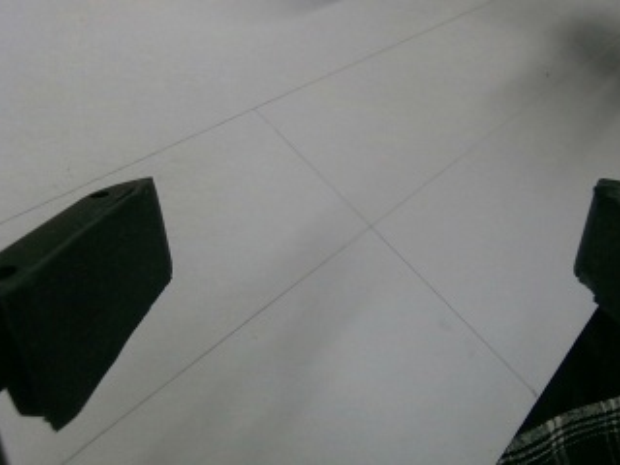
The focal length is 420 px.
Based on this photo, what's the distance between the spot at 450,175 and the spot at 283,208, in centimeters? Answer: It comes to 10 cm.
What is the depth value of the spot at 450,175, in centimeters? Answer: It's 24 cm away.
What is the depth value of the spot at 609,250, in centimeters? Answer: 8 cm, roughly.
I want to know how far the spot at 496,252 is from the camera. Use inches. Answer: 8 in from the camera.
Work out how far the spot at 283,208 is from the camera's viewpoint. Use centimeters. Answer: The depth is 20 cm.
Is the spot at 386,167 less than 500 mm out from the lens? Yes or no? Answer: yes
